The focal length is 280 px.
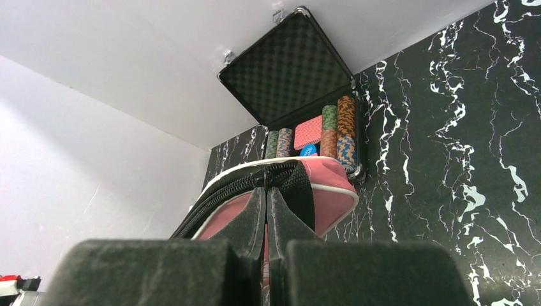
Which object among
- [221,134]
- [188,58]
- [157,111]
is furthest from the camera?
[221,134]

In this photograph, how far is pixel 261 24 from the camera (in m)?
0.619

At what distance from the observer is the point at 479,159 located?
0.408 metres

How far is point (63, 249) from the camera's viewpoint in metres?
0.769

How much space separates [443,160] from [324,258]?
49.6cm

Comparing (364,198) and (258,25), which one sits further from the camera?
(258,25)

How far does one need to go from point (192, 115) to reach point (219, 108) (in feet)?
0.388

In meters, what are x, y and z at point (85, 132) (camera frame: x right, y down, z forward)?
(-0.595, -0.074, 0.878)

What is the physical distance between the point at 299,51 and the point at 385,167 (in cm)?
30.9

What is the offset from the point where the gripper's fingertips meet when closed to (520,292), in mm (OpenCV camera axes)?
(295, 142, 173)

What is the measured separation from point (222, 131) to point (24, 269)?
2.220ft

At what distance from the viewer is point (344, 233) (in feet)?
1.726

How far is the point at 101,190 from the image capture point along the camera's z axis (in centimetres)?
86.9

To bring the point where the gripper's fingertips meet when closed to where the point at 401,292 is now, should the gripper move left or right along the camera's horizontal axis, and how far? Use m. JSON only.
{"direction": "right", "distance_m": 0.016}

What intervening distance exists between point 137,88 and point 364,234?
78.1cm

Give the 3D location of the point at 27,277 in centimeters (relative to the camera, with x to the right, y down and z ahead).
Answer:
(-63.2, 31.6, 70.8)

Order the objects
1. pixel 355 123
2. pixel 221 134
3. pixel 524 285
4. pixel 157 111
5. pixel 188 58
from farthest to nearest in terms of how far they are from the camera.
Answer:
pixel 221 134
pixel 157 111
pixel 188 58
pixel 355 123
pixel 524 285

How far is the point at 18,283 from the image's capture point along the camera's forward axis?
12.20 inches

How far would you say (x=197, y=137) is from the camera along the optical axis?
1.081m

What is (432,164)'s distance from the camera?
0.456 m

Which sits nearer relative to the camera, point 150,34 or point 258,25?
point 258,25

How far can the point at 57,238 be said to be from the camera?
76.7 centimetres

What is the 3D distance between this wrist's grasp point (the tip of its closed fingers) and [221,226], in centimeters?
3.6

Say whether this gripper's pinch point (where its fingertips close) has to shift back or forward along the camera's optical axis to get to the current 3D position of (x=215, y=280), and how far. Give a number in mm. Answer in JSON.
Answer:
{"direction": "back", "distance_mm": 117}

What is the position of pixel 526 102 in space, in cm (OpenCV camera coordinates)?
(36.9, -7.8, 39.4)

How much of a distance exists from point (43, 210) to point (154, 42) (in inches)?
22.07

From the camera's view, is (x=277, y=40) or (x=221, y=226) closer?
(x=221, y=226)
